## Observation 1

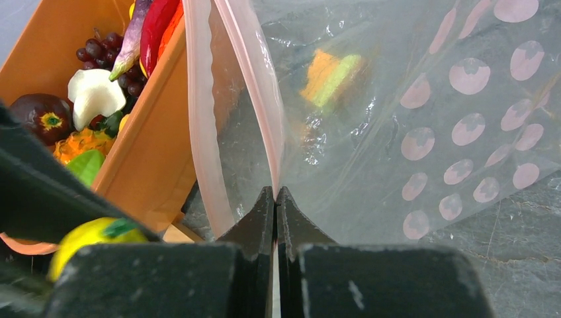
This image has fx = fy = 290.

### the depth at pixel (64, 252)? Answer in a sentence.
I'd say 9.6 cm.

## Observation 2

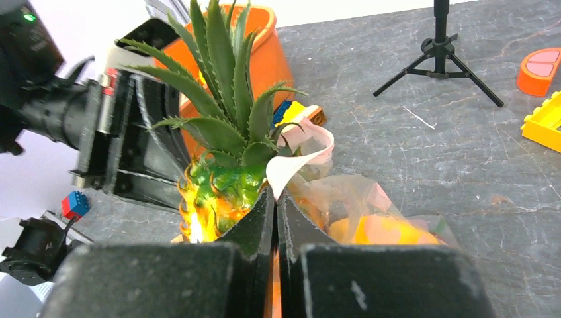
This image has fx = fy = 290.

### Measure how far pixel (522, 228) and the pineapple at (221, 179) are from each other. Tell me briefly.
Estimated: 34.7 cm.

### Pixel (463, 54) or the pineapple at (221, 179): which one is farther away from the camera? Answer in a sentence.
I think pixel (463, 54).

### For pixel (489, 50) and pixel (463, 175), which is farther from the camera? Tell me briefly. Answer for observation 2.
pixel (489, 50)

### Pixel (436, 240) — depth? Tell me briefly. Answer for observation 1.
Looks like 29.5 cm.

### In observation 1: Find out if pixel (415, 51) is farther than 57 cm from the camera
no

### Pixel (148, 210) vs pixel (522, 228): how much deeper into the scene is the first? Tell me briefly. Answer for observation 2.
Roughly 26.7 cm.

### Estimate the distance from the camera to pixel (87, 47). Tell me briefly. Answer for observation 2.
Roughly 75.9 cm from the viewpoint.

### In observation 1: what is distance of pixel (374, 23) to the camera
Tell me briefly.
Approximately 32.0 cm.

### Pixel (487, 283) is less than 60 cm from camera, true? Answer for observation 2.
yes

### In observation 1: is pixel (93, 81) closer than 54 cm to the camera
yes

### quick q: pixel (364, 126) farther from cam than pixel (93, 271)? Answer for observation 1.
yes

